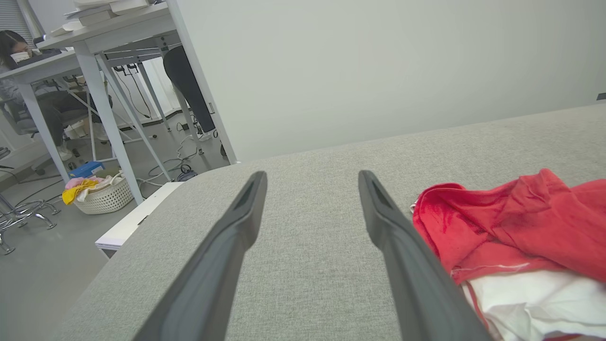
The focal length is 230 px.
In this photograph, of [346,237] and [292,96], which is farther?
[292,96]

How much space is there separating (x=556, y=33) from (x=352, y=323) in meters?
0.85

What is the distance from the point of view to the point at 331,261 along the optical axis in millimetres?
245

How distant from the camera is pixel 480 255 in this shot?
19.4 centimetres

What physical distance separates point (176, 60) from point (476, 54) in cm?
143.7

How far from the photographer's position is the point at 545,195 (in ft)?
0.63

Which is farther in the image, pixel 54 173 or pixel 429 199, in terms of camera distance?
pixel 54 173

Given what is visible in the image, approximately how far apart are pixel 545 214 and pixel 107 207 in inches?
63.60

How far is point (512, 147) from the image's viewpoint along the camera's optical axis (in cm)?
34.4

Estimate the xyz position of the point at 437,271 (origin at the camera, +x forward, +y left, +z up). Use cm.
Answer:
(6.1, -3.6, -3.0)

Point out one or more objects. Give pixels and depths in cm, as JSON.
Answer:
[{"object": "garment", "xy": [521, 223], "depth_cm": 19.9}]

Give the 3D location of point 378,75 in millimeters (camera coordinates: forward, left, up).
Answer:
(641, -209, 241)

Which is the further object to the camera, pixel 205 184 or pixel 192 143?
pixel 192 143

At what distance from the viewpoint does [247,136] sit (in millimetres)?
771

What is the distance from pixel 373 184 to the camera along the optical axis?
96 millimetres

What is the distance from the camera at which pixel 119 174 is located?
1249 mm

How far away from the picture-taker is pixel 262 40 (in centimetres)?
61.5

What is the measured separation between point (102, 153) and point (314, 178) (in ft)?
8.68
